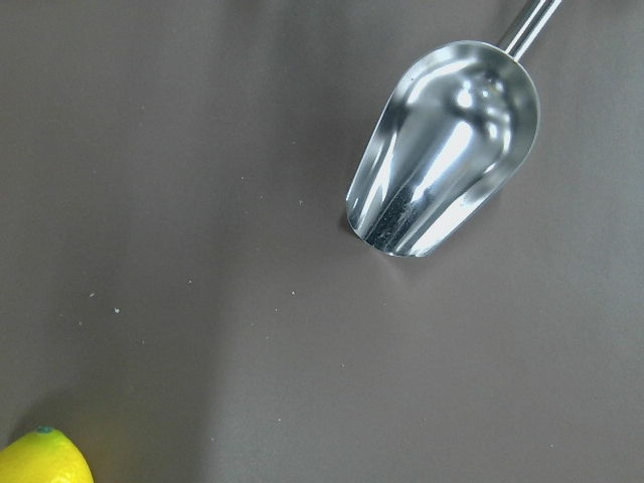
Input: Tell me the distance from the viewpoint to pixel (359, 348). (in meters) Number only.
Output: 0.325
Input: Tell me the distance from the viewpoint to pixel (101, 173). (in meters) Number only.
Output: 0.312
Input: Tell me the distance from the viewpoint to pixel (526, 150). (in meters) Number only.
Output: 0.307
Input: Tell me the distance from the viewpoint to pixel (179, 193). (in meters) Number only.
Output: 0.316
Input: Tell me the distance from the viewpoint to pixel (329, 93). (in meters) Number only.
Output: 0.330
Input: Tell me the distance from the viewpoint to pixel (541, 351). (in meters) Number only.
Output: 0.338
